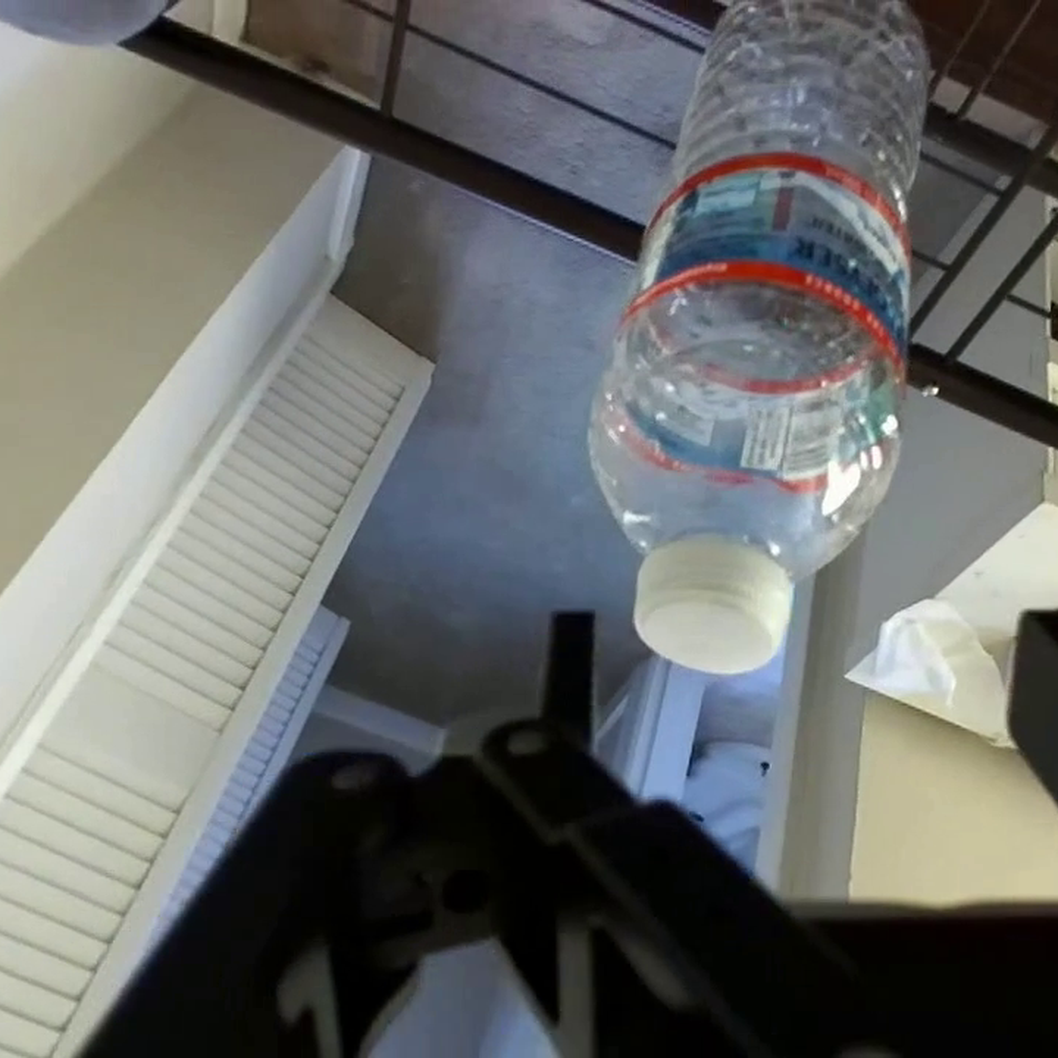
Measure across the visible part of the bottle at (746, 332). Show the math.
Actual size ≈ 5.8 cm
Endpoints: (619, 322), (908, 346)
Size in the image = √((908 − 619)² + (346 − 322)²) = 290 px
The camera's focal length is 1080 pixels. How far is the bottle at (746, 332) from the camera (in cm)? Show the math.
Distance from the camera = focal length × actual size / size in the image = 1080 × 5.8 / 290 = 21.6 cm
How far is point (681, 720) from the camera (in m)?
2.630
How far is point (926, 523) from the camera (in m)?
1.259
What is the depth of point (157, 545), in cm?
139.0
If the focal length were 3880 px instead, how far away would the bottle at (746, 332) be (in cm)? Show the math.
Distance from the camera = focal length × actual size / size in the image = 3880 × 5.8 / 290 = 77.6 cm
